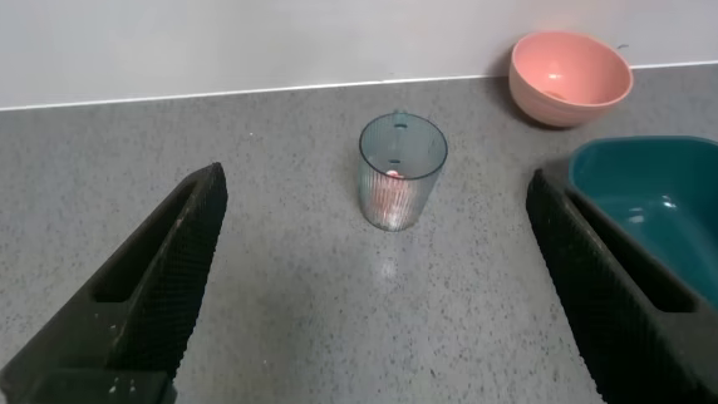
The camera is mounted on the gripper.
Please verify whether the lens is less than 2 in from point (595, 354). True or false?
False

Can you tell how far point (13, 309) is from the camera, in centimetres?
Its depth is about 38.8 cm.

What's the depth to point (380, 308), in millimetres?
It's 410 mm away.

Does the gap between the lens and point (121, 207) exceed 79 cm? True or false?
False

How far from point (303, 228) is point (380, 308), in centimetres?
Close to 12.3 cm.

